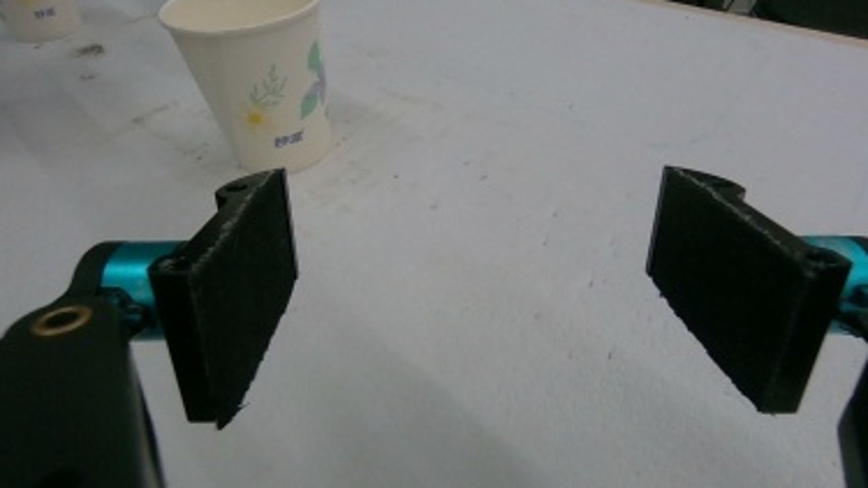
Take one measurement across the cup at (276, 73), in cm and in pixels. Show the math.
True size: about 5.8 cm
Endpoints: (196, 80), (323, 70)
Size in the image = sqrt((323 - 196)^2 + (80 - 70)^2) = 127 px
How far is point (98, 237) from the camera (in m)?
0.234
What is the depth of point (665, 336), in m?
0.180
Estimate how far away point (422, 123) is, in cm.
29.3
